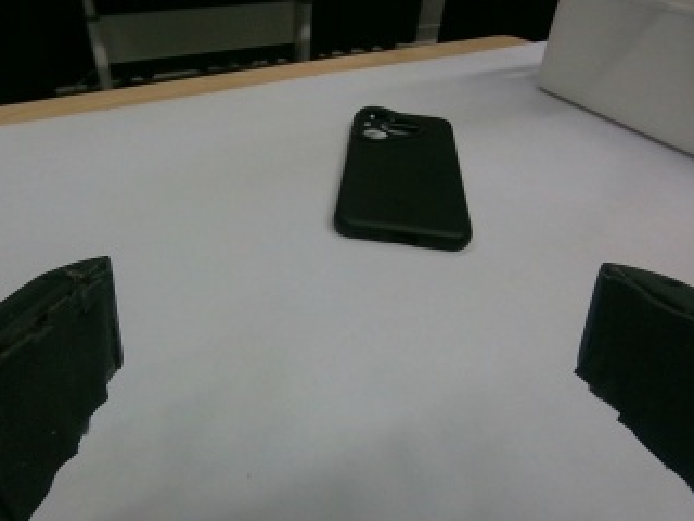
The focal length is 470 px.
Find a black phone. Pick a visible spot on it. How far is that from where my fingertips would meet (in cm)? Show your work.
Where the fingertips would meet: at (346, 292), depth ≈ 11.4 cm
Black phone: at (404, 181), depth ≈ 29.6 cm
Ahead = object depth − fingertip depth = 29.6 − 11.4 = 18.2 cm
Right of the fingertips ≈ 5.2 cm
Down from the fingertips ≈ -5.8 cm
Total distance = √(ahead² + right² + down²) = √(18.2² + 5.2² + (-5.8)²) = 19.8 cm
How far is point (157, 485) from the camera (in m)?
0.15
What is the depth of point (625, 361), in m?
0.08
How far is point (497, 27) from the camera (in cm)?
133.4
